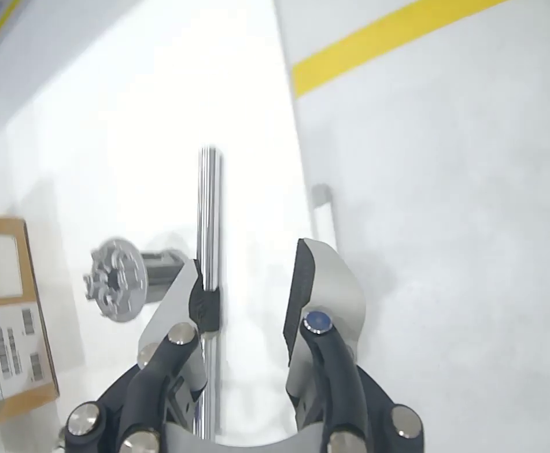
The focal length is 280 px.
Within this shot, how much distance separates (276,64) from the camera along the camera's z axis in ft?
0.65

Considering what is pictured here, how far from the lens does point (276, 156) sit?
194mm

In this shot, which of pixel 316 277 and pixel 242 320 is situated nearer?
pixel 316 277

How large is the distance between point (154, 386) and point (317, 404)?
0.138ft

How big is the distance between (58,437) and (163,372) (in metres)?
0.39

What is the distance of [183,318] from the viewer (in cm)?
9.0

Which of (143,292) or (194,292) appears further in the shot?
(143,292)

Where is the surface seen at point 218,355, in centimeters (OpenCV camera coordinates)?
(-4.3, 9.9, 20.3)

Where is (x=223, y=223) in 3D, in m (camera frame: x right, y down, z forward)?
(-0.039, 0.000, 0.209)

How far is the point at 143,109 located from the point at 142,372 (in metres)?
0.24

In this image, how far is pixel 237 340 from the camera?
0.647 ft

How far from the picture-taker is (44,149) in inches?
12.57

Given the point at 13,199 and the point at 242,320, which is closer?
the point at 242,320

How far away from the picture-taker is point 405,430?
0.216ft

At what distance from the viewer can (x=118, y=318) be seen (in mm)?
174

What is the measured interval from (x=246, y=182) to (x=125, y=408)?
159 mm

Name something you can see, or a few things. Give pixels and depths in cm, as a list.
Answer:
- long silver metal rod (210, 211): 20.6 cm

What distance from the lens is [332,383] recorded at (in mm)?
69
